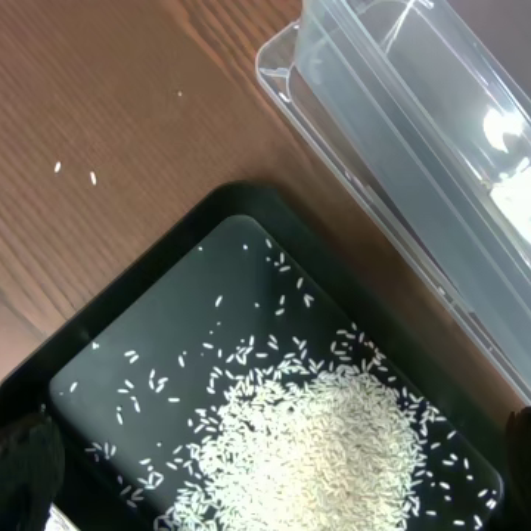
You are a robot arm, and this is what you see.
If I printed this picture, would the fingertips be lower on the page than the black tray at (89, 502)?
No.
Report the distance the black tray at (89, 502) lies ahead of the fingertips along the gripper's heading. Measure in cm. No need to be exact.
11 cm.
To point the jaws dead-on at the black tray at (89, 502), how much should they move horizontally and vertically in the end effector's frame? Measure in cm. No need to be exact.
Left: 11 cm / down: 16 cm.
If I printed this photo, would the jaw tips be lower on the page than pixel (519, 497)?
No.
